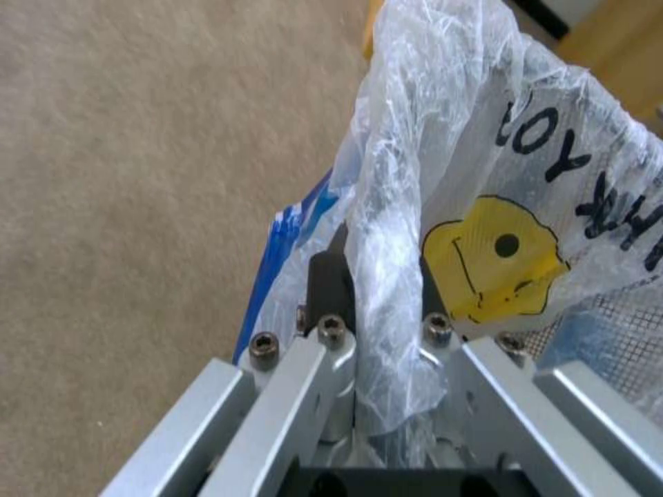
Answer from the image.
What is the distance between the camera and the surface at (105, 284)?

390 mm

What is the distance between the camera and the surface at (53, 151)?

410 mm

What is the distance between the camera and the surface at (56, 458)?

330 mm

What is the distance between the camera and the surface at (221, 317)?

434 mm

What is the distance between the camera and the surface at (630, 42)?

932 mm

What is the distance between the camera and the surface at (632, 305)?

191 mm

